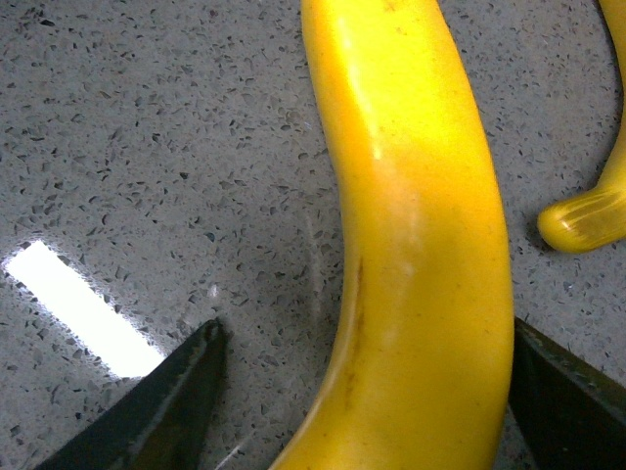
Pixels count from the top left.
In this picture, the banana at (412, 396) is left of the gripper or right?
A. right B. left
A
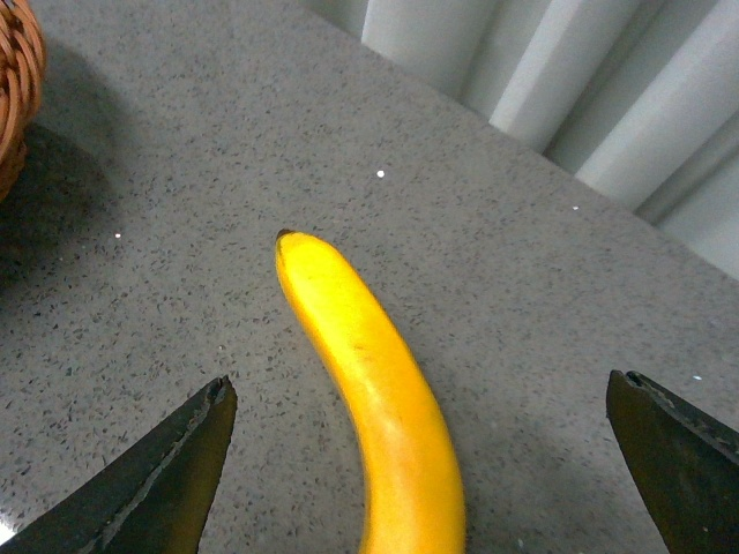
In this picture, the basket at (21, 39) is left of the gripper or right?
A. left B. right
A
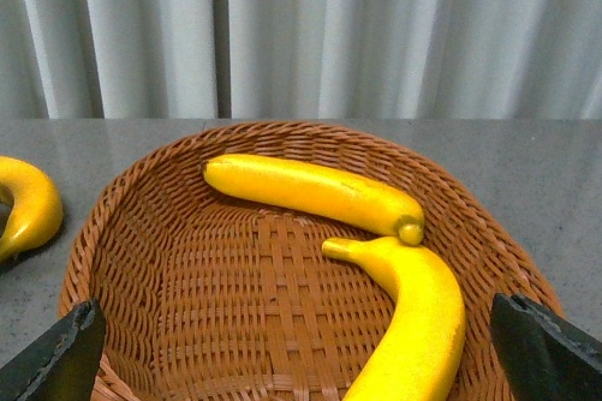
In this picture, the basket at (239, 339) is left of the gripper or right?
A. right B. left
B
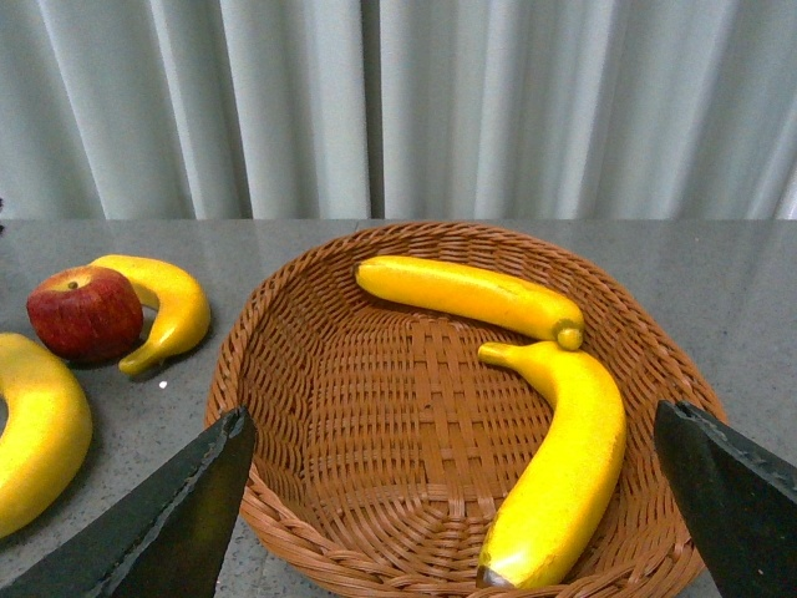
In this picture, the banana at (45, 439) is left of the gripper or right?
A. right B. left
B
